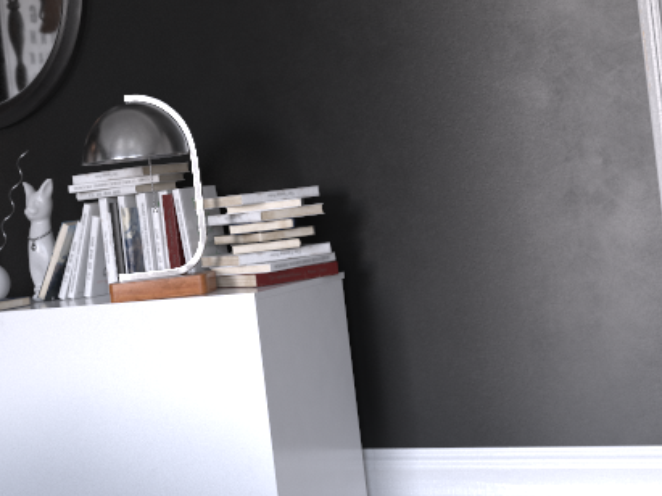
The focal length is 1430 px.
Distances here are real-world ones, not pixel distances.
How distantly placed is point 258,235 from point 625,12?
120cm

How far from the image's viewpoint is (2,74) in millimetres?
4917

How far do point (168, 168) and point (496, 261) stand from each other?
3.43ft

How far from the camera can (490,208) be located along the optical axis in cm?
423

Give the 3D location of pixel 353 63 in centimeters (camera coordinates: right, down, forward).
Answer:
(7, -56, 437)

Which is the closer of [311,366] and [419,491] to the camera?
[311,366]

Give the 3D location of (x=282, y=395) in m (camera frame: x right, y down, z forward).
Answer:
(-0.13, 0.40, 3.94)

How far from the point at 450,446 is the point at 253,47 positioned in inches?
54.3

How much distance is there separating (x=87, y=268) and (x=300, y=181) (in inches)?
28.5

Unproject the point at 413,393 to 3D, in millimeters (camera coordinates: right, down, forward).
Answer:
(245, 441, 4389)

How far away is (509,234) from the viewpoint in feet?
13.8

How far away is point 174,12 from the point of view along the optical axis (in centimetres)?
463

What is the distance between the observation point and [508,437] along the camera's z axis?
14.0 ft

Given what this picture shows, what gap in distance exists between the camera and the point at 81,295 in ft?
14.8

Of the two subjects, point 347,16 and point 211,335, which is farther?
point 347,16

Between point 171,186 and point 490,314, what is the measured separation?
41.8 inches

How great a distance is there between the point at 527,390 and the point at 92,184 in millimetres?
1449

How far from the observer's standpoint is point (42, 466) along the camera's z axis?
4.20 m

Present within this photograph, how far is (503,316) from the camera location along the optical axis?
13.9 feet

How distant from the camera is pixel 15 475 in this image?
4.25 m

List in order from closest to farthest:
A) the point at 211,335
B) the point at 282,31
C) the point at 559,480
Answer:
1. the point at 211,335
2. the point at 559,480
3. the point at 282,31

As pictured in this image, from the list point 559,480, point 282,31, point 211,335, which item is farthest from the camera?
point 282,31
